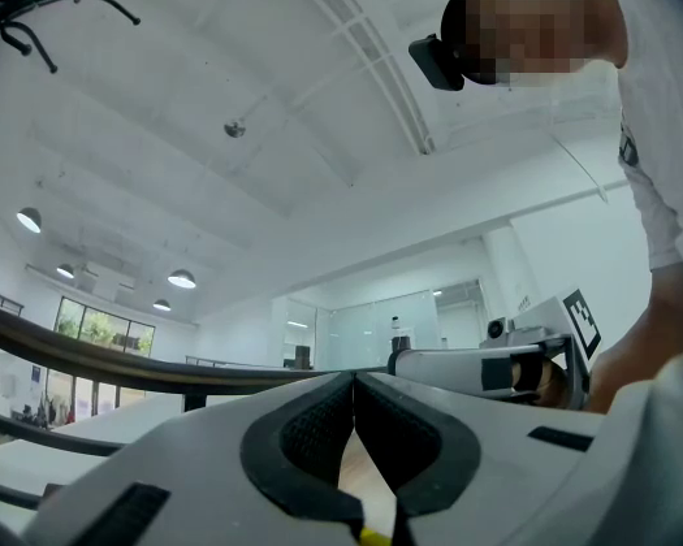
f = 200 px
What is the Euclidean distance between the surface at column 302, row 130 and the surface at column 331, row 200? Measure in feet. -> approx. 4.7 ft
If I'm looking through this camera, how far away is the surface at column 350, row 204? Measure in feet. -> approx. 11.5 ft
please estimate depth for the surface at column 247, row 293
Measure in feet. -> approx. 15.7 ft
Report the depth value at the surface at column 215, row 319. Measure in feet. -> approx. 20.7 ft
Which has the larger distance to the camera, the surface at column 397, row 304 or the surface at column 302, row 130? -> the surface at column 397, row 304
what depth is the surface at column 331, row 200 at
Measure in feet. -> approx. 12.7 ft
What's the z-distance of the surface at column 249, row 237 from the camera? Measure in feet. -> approx. 16.9 ft
